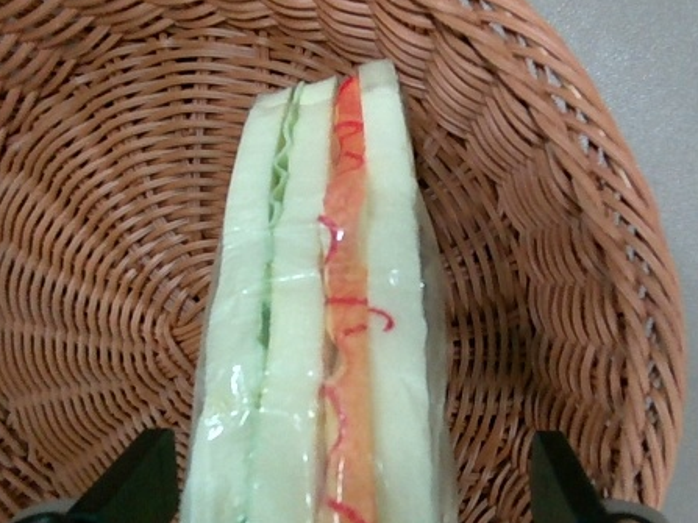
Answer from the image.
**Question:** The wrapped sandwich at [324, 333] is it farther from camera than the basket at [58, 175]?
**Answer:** no

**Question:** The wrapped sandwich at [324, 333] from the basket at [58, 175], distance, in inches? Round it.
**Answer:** 6 inches

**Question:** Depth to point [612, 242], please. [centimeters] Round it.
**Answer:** 15 centimeters

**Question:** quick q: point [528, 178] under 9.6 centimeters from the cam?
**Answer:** no

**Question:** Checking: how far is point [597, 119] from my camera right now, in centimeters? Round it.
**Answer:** 15 centimeters

